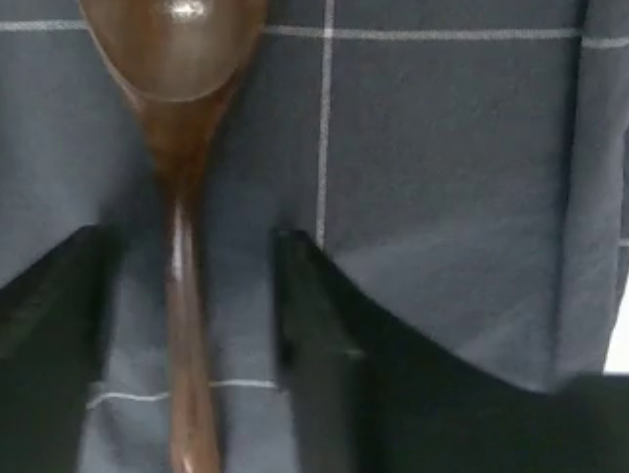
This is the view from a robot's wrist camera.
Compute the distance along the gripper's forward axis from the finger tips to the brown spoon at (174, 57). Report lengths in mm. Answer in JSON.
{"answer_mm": 8}
